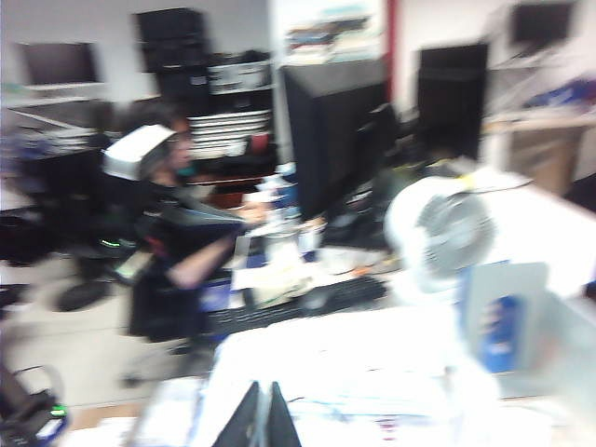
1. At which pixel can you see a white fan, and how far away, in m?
(441, 227), 0.9m
